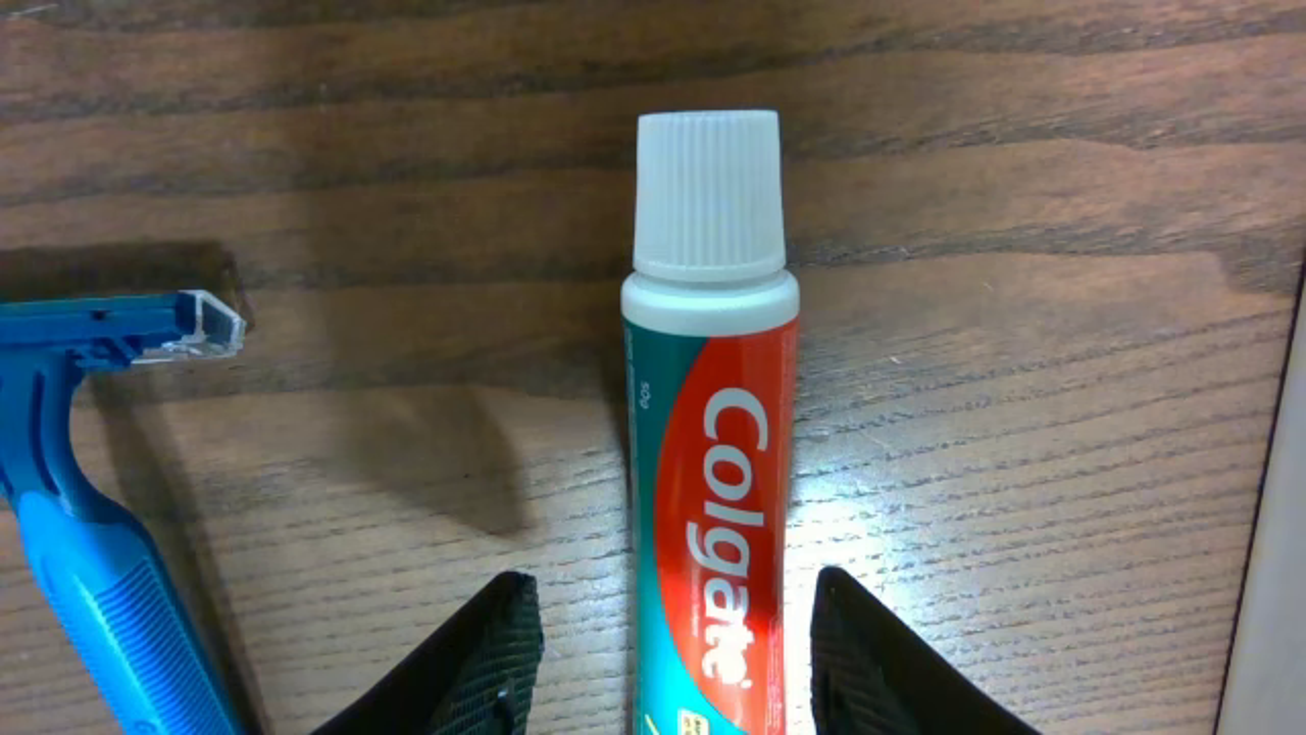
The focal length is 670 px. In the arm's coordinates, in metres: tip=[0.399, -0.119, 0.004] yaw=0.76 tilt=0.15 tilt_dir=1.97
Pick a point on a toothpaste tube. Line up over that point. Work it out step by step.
Toothpaste tube: pixel (709, 292)
Spot straight below the gripper: (653, 602)
Error right in the picture ~ 0.005 m
Error up in the picture ~ 0.046 m
Picture right, in the arm's axes = (cos(yaw), sin(yaw)) = (cos(0.76), sin(0.76)) = (0.725, 0.689)
Picture up, in the arm's axes = (-sin(yaw), cos(yaw)) = (-0.689, 0.725)
Move = error right * picture right + error up * picture up = 0.005 * (0.725, 0.689) + 0.046 * (-0.689, 0.725) = (-0.028, 0.037) m
Target = tip + move = (0.399, -0.119) + (-0.028, 0.037) = (0.371, -0.082) m
Distance to move = sqrt((-0.028)**2 + 0.037**2) = 0.046 m
Lined up already (within 0.02 m)? 0.046 >= 0.02, so no
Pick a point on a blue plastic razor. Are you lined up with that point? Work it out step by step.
Blue plastic razor: pixel (66, 337)
Spot straight below the gripper: (653, 602)
Error right in the picture ~ -0.072 m
Error up in the picture ~ 0.038 m
Picture right, in the arm's axes = (cos(yaw), sin(yaw)) = (cos(0.76), sin(0.76)) = (0.725, 0.689)
Picture up, in the arm's axes = (-sin(yaw), cos(yaw)) = (-0.689, 0.725)
Move = error right * picture right + error up * picture up = -0.072 * (0.725, 0.689) + 0.038 * (-0.689, 0.725) = (-0.078, -0.022) m
Target = tip + move = (0.399, -0.119) + (-0.078, -0.022) = (0.321, -0.141) m
Distance to move = sqrt((-0.078)**2 + (-0.022)**2) = 0.081 m
Lined up (within 0.02 m)? 0.081 >= 0.02, so no
